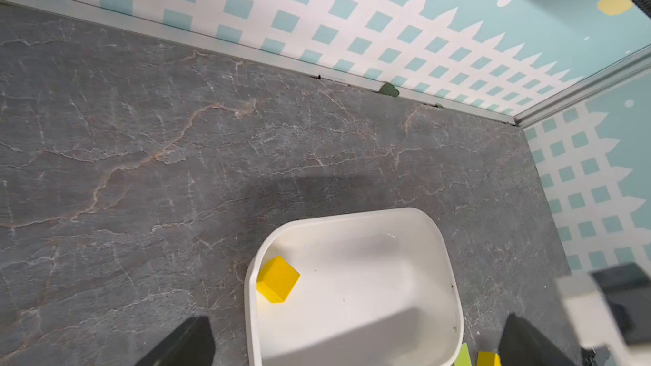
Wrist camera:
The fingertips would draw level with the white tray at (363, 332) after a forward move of 18 centimeters.
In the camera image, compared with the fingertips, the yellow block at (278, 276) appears higher.
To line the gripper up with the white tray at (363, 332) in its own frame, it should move 1 centimeter to the right and 25 centimeters down.
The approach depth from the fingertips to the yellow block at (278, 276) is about 16 centimeters.
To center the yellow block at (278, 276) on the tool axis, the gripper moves 7 centimeters to the left and 15 centimeters down.
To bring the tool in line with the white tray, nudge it right.
